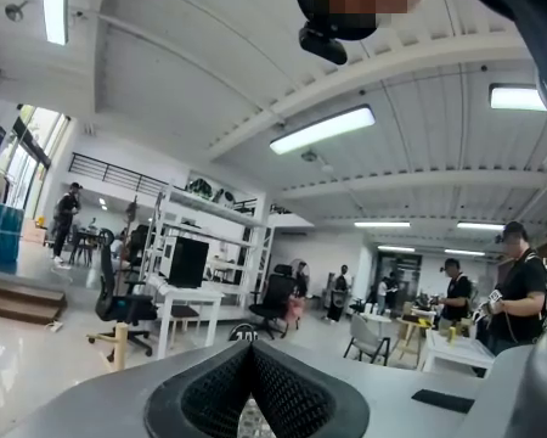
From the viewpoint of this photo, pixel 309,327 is 346 cm away.
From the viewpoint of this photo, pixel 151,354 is 123 cm away.
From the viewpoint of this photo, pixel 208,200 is 282 cm away.
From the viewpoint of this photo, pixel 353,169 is 302 cm away.
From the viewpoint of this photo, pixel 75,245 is 261 cm away.
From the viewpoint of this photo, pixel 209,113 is 225 cm away.
